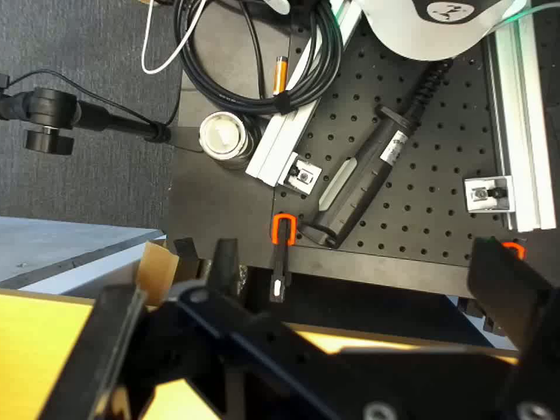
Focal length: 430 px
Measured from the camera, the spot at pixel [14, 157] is 162.6cm away.
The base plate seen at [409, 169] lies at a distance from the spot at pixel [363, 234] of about 10.0cm.
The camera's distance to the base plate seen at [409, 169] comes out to 53.5cm.
